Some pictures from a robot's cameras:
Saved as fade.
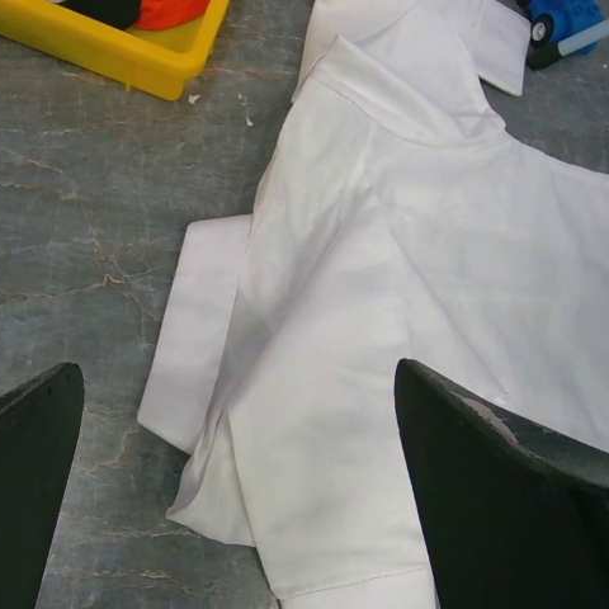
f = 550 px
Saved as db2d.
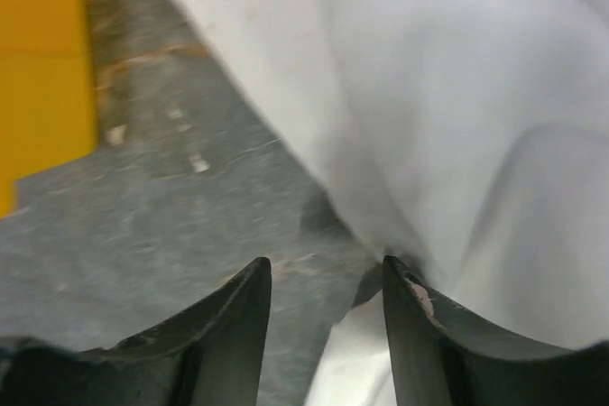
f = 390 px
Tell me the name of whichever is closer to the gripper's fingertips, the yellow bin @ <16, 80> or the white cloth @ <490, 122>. white cloth
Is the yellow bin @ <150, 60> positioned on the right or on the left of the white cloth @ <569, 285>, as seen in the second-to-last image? left
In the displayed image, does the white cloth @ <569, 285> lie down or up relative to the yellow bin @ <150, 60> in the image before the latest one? down
